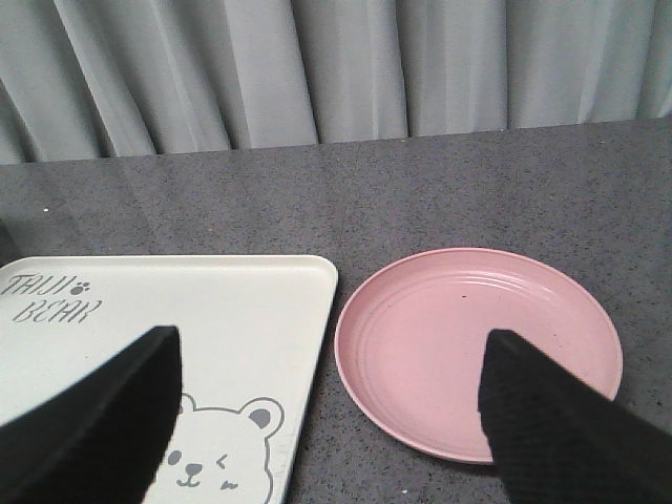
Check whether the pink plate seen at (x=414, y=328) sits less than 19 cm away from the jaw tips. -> no
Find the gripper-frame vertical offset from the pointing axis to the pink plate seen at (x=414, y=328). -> down 15.2 cm
